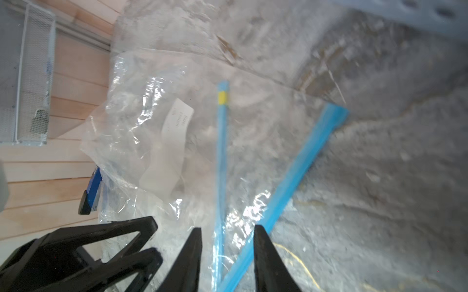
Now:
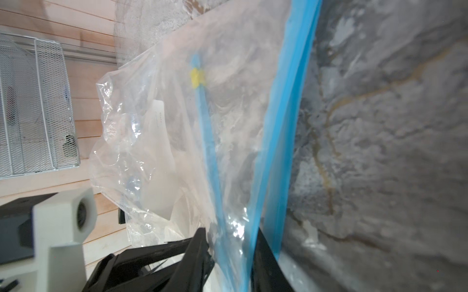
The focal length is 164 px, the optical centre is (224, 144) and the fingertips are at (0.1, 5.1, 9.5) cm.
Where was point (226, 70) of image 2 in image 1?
[247, 100]
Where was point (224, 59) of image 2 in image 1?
[246, 92]
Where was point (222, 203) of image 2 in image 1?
[225, 190]
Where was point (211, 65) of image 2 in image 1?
[236, 92]
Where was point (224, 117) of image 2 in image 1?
[239, 128]
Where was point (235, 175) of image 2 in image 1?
[242, 168]
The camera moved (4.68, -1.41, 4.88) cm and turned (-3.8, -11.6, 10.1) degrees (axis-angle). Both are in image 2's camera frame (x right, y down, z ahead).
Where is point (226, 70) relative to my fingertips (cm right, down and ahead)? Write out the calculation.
Same point in image 1: (247, 100)
Lens distortion: small
Corrected for the turn = (247, 100) rotated by (3.8, 11.6, -10.1) degrees = (273, 79)
Parallax in x = 273 - 226 = 47 px
Pixels from centre = 273 - 224 = 49 px
Depth = (focal length × move right - pixels from centre × move ahead) / parallax = (164 × 4.68 - 49 × 4.88) / 47 = (767.52 - 239.12) / 47 = 528.4 / 47 = 11.2 cm
Right of the camera ≈ 0.1 cm
Down from the camera ≈ -4.7 cm
From the fingertips = (right, down, depth) - fingertips = (0.1, -4.7, 11.2) - (0.1, 5.1, 9.5) = (0.0, -9.8, 1.7) cm
Would closing now pinch that exact spot? no
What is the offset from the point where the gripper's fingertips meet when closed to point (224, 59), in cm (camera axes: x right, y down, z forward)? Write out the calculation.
Same point in image 1: (246, 92)
Lens distortion: small
Corrected for the turn = (246, 92) rotated by (3.8, 11.6, -10.1) degrees = (271, 71)
Parallax in x = 271 - 224 = 47 px
Pixels from centre = 271 - 224 = 47 px
Depth = (focal length × move right - pixels from centre × move ahead) / parallax = (164 × 4.68 - 47 × 4.88) / 47 = (767.52 - 229.36) / 47 = 538.16 / 47 = 11.5 cm
Right of the camera ≈ 0.0 cm
Down from the camera ≈ -5.5 cm
From the fingertips = (right, down, depth) - fingertips = (0.0, -5.5, 11.5) - (0.1, 5.1, 9.5) = (-0.1, -10.6, 2.0) cm
Would closing now pinch that exact spot? no
